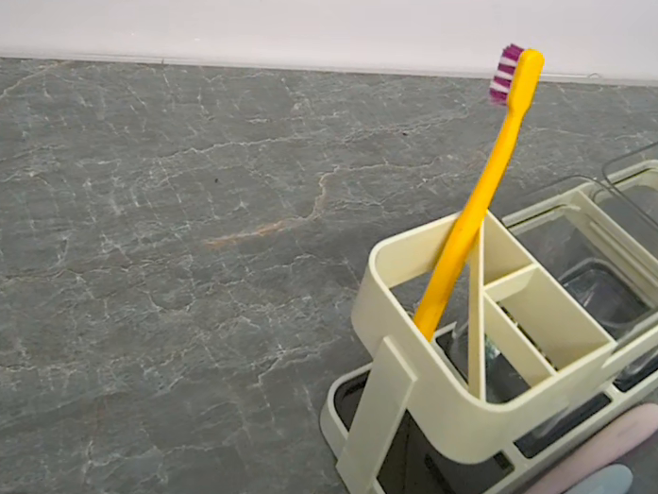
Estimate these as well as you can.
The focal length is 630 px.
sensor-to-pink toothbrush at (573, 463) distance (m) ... 0.347
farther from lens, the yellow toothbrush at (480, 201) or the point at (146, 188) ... point at (146, 188)
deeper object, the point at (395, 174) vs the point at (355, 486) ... point at (395, 174)
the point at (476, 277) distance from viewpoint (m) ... 0.268
